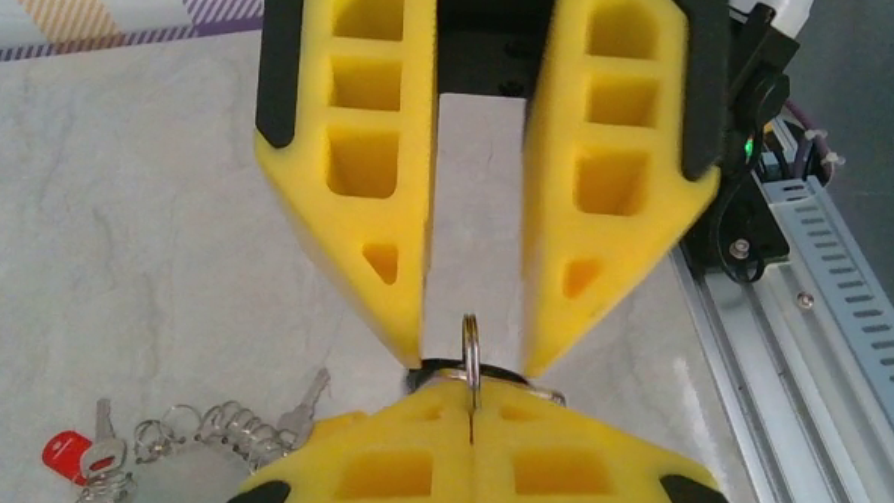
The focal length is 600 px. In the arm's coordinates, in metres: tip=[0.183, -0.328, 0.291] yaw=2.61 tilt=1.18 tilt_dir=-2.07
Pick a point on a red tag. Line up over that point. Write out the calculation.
Red tag: at (64, 449)
Where the gripper would land: below the image
Error right in the image ≈ -0.284 m
Error up in the image ≈ 0.090 m
Image right, in the arm's axes = (cos(yaw), sin(yaw)) = (cos(2.61), sin(2.61)) = (-0.862, 0.507)
Image up, in the arm's axes = (-sin(yaw), cos(yaw)) = (-0.507, -0.862)
Move = error right × image right + error up × image up = -0.284 × (-0.862, 0.507) + 0.090 × (-0.507, -0.862) = (0.199, -0.222) m
Goal = tip + move = (0.183, -0.328) + (0.199, -0.222) = (0.382, -0.550) m
Length of the move = √(0.199² + (-0.222)²) = 0.298 m
Lined up already (within 0.02 m)? 0.298 ≥ 0.02, so no
